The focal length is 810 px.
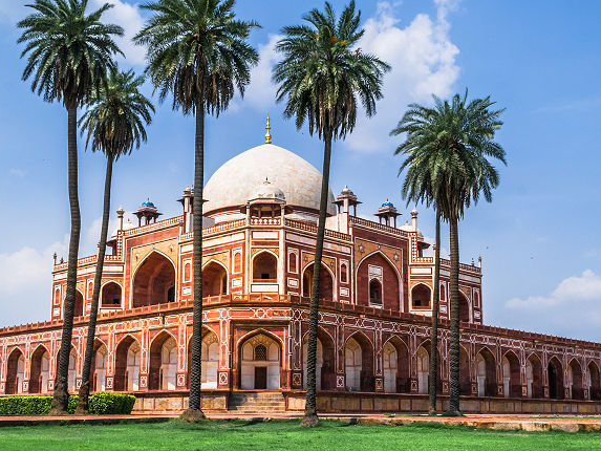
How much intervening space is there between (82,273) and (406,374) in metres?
26.3

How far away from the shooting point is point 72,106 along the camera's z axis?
31.8m

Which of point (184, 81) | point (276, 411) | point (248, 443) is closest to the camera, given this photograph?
point (248, 443)

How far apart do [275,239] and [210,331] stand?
9492 mm

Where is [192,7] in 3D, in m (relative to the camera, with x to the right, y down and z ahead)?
(-3.92, -7.91, 29.16)

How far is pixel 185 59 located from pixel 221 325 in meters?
16.3

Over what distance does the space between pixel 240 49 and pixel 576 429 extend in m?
17.5

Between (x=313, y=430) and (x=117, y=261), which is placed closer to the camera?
(x=313, y=430)

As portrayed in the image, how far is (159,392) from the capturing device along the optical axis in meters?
41.7

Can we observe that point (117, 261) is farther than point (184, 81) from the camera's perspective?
Yes

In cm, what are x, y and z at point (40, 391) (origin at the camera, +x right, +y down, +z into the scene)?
(-1704, 1090, 5254)

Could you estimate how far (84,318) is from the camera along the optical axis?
48901mm

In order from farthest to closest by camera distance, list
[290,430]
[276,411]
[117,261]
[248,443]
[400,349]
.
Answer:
[117,261] > [400,349] > [276,411] > [290,430] > [248,443]

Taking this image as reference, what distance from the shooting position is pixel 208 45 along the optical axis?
2916 cm

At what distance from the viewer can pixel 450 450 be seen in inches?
620

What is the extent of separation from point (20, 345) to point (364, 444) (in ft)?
137

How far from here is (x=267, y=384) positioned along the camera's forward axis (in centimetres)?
4253

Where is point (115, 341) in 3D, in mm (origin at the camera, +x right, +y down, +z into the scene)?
(-10778, 6768, 46950)

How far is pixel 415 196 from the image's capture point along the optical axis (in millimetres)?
39307

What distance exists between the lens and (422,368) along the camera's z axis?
49.6 m

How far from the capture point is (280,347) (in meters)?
41.0

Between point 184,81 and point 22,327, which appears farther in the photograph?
point 22,327

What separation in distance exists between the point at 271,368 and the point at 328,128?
17.1 meters
